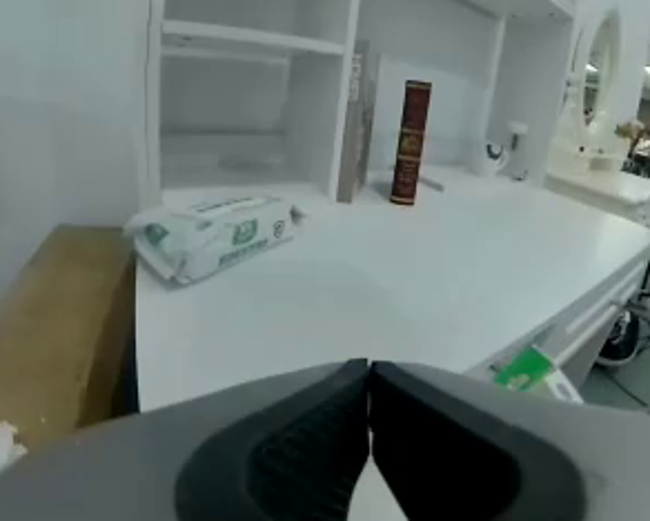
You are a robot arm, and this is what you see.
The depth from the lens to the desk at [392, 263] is 40 cm.
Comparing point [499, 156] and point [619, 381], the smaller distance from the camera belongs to point [499, 156].
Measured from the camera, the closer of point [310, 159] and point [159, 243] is point [159, 243].
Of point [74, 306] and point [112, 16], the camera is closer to point [74, 306].
